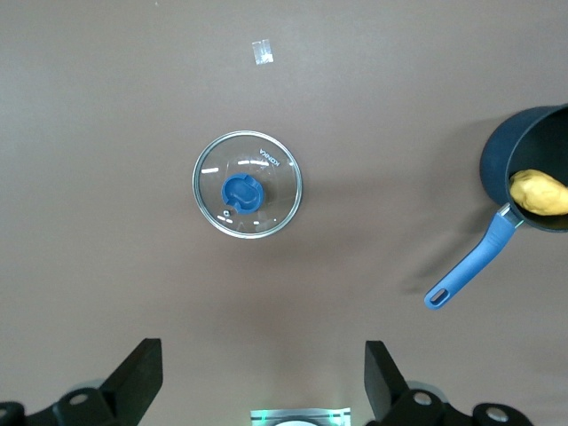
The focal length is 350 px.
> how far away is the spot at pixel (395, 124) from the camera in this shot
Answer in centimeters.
50.4 cm
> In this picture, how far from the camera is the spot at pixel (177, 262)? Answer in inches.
22.9 in
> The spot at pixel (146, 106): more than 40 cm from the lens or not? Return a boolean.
true
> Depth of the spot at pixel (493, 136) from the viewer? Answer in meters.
0.496 m
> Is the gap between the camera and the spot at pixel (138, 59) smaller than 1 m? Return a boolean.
true
